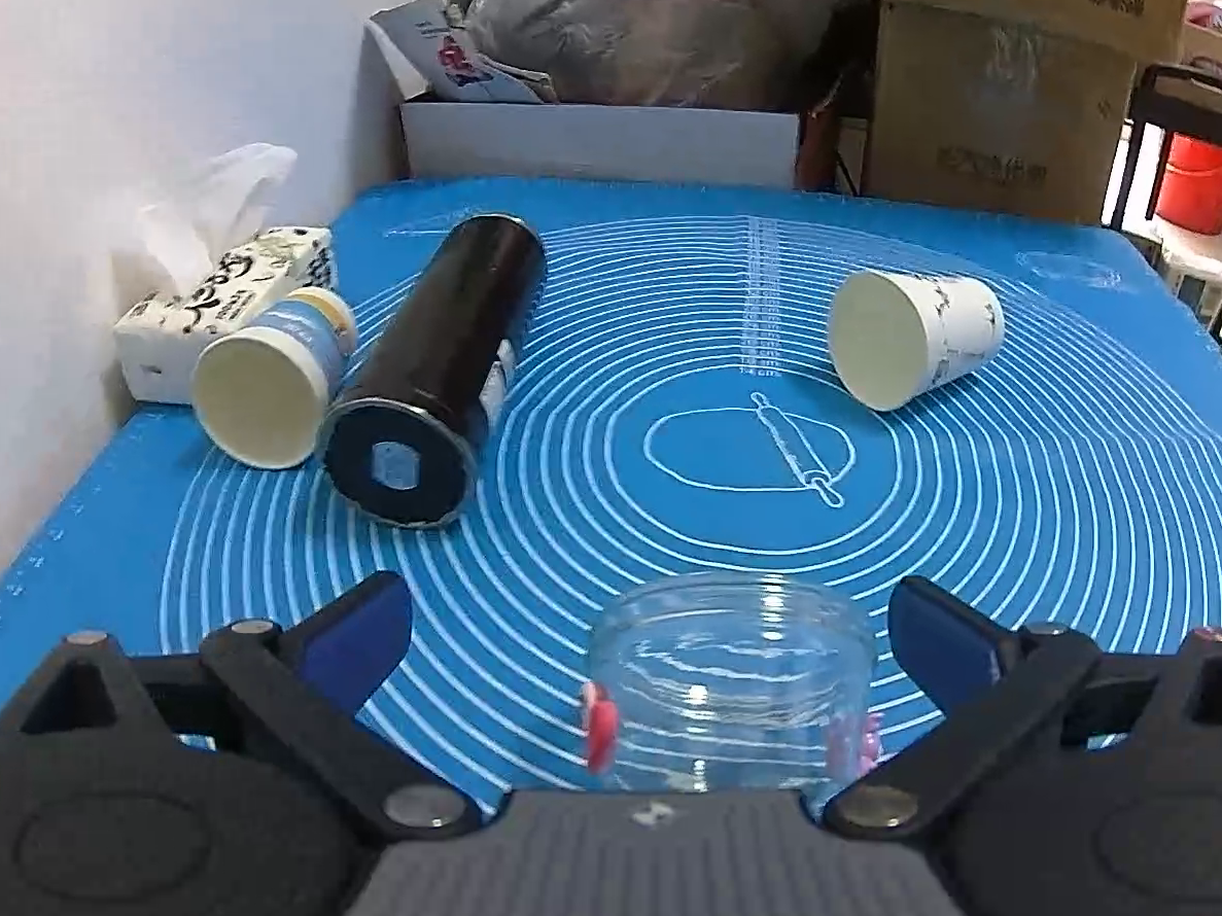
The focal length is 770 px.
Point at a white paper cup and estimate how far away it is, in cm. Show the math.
Location: (900, 333)
Opposite edges: (911, 400), (919, 276)
Size in the image = sqrt((919 - 911)^2 + (400 - 276)^2) = 124 px
Actual size: about 6.1 cm
Distance = focal length * actual size / size in the image = 770 * 6.1 / 124 = 37.9 cm
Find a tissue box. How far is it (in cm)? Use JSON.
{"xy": [163, 333], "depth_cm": 34.9}
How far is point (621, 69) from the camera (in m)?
0.639
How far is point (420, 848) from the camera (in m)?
0.053
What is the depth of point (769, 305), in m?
0.472
